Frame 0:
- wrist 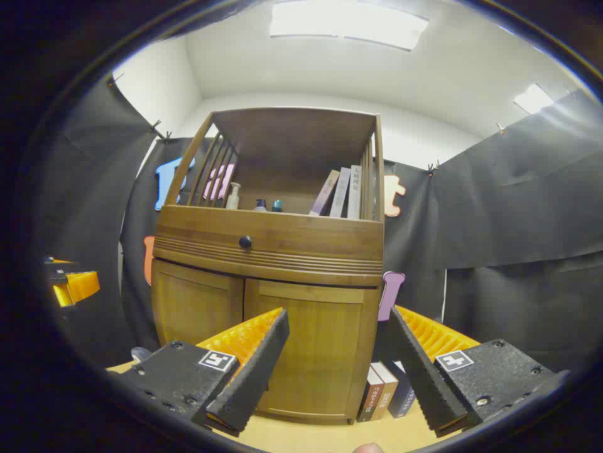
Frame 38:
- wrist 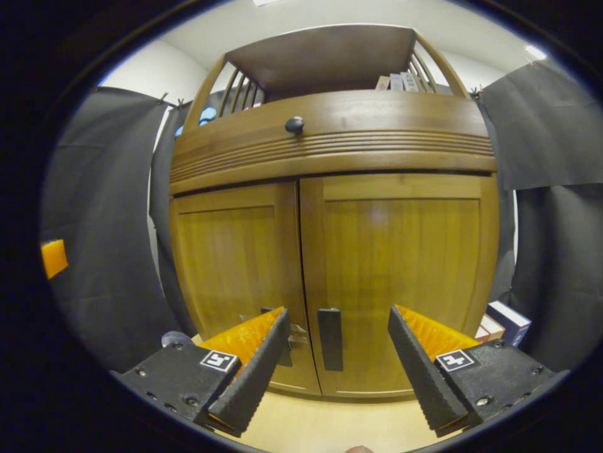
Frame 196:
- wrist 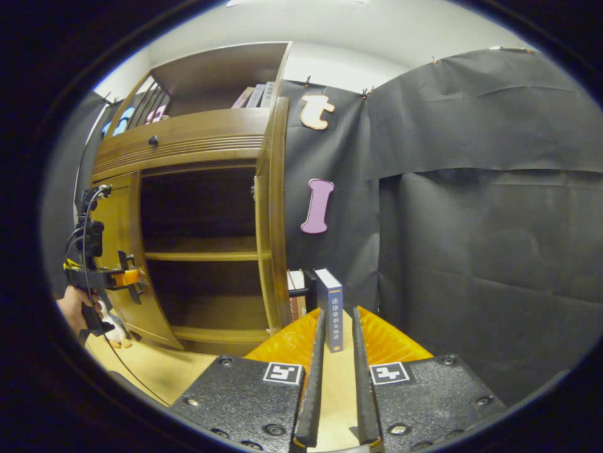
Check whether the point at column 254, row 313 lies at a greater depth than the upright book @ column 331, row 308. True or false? True.
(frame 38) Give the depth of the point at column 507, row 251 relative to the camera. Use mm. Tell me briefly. The depth is 623 mm.
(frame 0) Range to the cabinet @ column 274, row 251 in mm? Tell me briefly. Roughly 406 mm from the viewpoint.
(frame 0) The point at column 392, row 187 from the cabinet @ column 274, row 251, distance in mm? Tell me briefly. Roughly 974 mm in a straight line.
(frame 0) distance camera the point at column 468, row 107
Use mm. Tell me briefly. 1447 mm, roughly.
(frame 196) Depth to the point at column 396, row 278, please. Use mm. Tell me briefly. 949 mm or so.
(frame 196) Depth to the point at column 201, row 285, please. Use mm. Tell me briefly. Maybe 772 mm.
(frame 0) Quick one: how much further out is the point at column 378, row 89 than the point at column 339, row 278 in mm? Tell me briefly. Estimated 1361 mm.
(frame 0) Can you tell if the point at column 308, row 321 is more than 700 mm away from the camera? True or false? False.
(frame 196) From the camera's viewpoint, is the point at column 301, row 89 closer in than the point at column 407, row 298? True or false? False.
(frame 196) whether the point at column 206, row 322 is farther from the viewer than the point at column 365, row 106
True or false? False.
